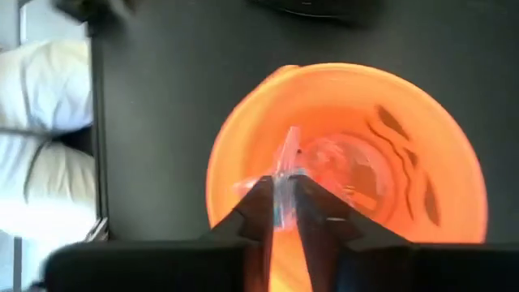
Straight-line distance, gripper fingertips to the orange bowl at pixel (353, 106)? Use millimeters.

108

